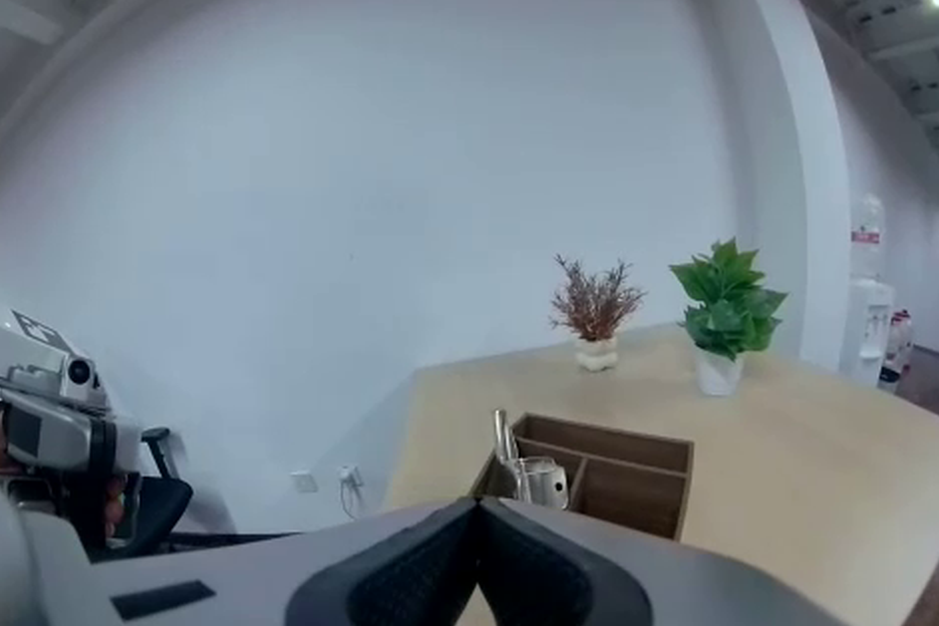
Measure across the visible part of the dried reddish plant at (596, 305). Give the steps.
Actual span ≈ 15.9 cm
Endpoints: (594, 340), (599, 274)
Span in the image = √((599 − 594)² + (340 − 274)²) = 66 px
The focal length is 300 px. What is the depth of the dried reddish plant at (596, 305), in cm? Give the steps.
Distance = focal length × actual span / span in the image = 300 × 15.9 / 66 = 72.3 cm
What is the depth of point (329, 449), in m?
0.991
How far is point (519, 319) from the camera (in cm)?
96.0
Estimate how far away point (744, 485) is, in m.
0.295
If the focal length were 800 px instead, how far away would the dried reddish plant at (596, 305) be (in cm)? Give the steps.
Distance = focal length × actual span / span in the image = 800 × 15.9 / 66 = 192.7 cm
